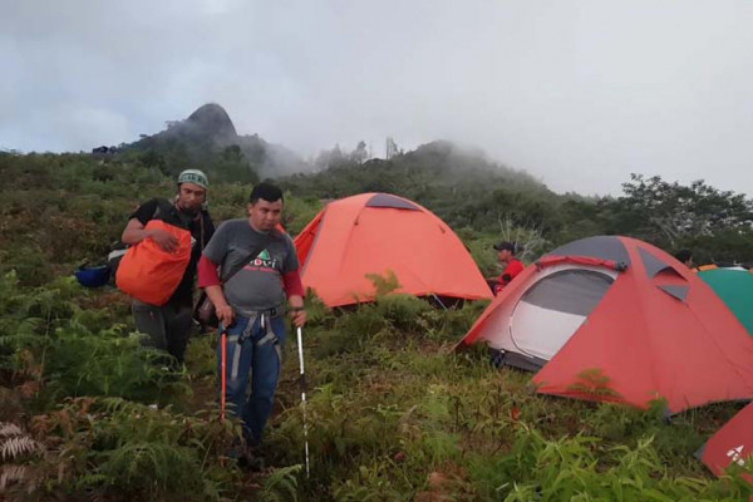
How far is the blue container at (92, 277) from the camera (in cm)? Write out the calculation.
Opposite edges: (75, 278), (110, 275)
Actual size ≈ 26.0 cm
Apparent size = sqrt((110 - 75)^2 + (278 - 275)^2) = 35 px
Focal length ≈ 560 px
Depth = focal length * actual size / apparent size = 560 * 26.0 / 35 = 416.0 cm
